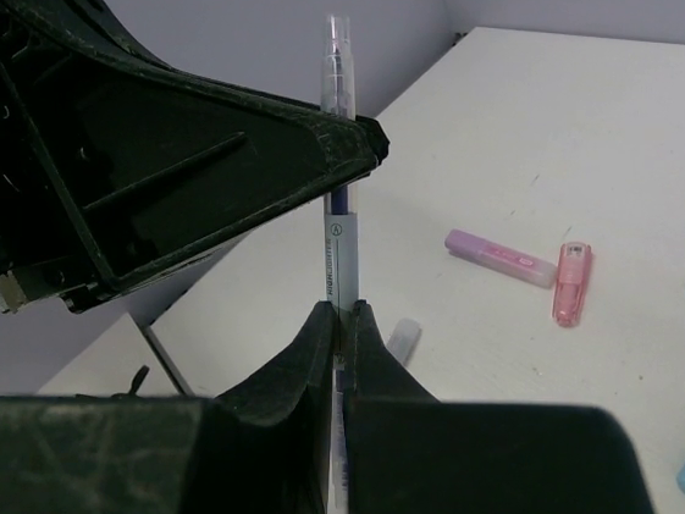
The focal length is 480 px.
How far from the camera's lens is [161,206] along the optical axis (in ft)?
0.461

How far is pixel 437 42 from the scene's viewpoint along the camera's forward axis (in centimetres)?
83.5

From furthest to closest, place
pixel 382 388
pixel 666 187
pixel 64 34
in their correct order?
pixel 666 187, pixel 64 34, pixel 382 388

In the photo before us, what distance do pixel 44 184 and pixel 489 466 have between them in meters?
0.142

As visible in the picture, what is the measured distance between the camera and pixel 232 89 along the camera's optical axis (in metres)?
0.133

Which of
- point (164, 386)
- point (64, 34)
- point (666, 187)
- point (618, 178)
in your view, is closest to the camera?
point (64, 34)

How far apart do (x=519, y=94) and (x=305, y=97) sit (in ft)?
1.006

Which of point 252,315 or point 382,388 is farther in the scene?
point 252,315

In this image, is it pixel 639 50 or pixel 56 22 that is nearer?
pixel 56 22

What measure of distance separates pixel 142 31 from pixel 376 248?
0.372 metres

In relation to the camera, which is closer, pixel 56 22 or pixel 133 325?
pixel 56 22

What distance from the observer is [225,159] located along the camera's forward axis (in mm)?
135

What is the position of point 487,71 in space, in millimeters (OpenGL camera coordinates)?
(215, 274, -694)

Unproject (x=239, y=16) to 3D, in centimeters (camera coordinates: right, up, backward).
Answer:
(-13.2, 31.1, -61.9)

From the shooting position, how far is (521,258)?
45.3 centimetres

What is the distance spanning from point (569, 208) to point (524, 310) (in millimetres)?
129

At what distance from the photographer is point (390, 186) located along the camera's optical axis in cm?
62.1

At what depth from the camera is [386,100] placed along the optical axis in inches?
32.05

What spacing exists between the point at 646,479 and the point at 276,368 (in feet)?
1.116

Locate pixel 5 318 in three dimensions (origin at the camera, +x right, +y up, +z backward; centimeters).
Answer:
(-40.8, -7.4, -59.2)

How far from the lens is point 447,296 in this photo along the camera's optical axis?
0.480 m

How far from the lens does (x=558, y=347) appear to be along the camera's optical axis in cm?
40.0

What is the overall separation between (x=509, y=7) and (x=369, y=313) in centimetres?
74.4
